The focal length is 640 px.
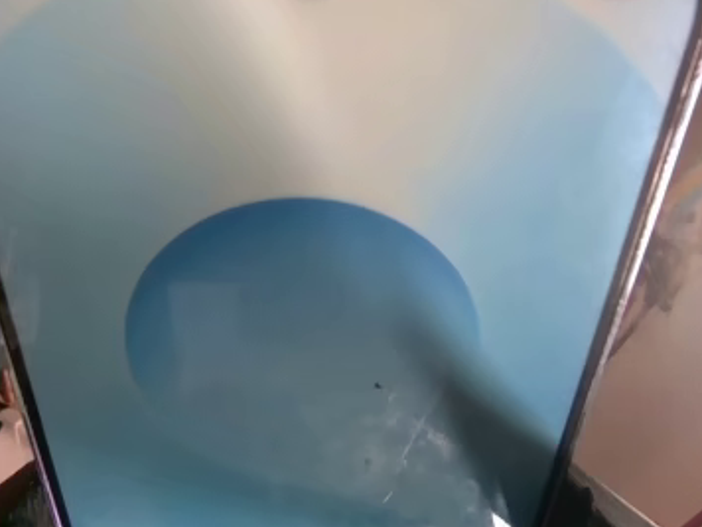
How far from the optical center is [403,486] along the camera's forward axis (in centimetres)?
8.9

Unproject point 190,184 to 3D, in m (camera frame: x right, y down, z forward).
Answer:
(-0.017, -0.008, 0.065)

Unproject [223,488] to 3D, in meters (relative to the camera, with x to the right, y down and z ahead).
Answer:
(-0.018, 0.031, 0.088)

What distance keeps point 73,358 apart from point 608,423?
3010mm

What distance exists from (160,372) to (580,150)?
5.4 cm

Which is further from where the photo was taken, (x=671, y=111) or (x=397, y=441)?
(x=397, y=441)

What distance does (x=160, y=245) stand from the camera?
6.8 cm

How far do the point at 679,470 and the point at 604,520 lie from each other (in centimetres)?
282.7

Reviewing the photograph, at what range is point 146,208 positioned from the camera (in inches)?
2.60

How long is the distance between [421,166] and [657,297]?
8.910ft

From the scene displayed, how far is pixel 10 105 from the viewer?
0.060 metres

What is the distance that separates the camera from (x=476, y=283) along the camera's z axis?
0.073m

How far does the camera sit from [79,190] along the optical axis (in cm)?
6.5

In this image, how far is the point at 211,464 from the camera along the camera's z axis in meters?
0.085

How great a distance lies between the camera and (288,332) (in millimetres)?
75

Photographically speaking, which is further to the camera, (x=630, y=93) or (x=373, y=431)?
(x=373, y=431)

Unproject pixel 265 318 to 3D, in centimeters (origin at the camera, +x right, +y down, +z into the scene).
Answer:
(-1.0, 0.6, 7.4)

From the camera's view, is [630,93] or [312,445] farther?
[312,445]

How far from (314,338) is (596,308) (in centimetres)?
3.2

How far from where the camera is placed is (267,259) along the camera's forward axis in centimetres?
7.0

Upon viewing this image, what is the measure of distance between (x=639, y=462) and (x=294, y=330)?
2.949m
